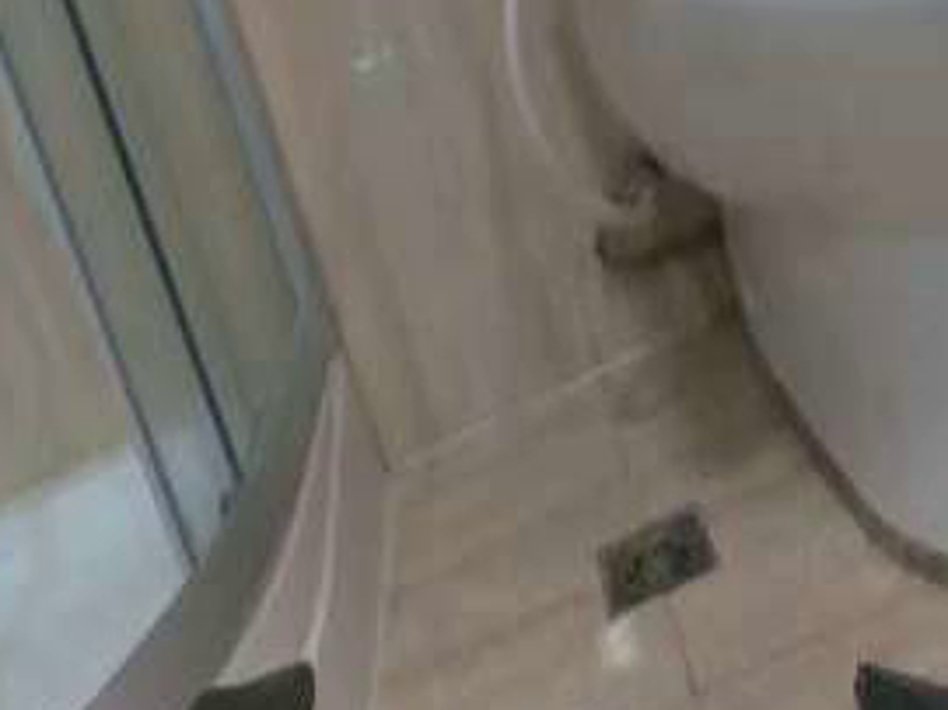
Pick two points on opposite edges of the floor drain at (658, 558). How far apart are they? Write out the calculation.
Real size ~ 9.9 cm
Endpoints: (604, 584), (708, 535)
Apparent size = sqrt((708 - 604)**2 + (584 - 535)**2) = 115 px
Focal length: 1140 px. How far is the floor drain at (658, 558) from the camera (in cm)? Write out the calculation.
Depth = focal length * real size / apparent size = 1140 * 9.9 / 115 = 98.1 cm
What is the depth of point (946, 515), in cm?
82.9
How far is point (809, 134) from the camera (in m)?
0.739
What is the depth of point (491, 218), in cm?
130.2
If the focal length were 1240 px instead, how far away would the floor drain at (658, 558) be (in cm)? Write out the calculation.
Depth = focal length * real size / apparent size = 1240 * 9.9 / 115 = 106.7 cm
